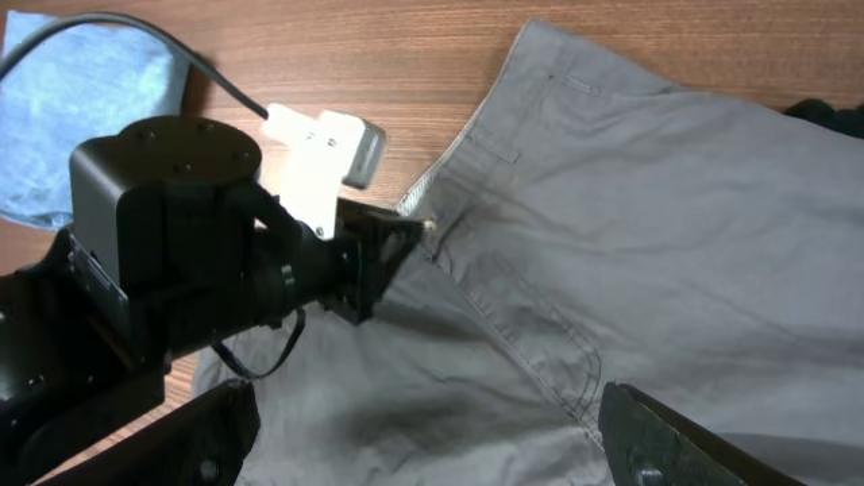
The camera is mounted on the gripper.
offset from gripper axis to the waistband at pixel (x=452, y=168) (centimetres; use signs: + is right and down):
[2.0, 2.8]
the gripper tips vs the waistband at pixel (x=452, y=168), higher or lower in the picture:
lower
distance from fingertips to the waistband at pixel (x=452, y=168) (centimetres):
30.0
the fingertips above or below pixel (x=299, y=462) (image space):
above
